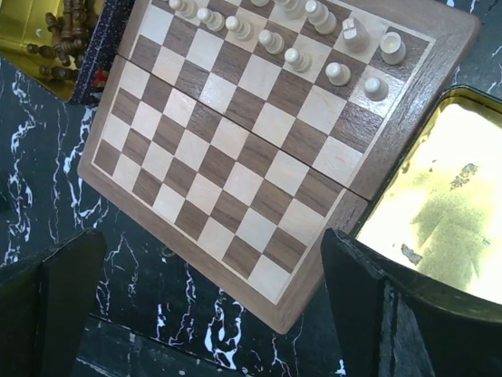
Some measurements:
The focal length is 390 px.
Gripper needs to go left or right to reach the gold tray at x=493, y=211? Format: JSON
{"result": "right"}
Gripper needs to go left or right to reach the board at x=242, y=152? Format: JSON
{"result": "right"}
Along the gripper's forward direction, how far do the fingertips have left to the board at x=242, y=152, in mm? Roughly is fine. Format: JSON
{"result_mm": 165}
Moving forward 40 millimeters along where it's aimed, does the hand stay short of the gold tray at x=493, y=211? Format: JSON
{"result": true}
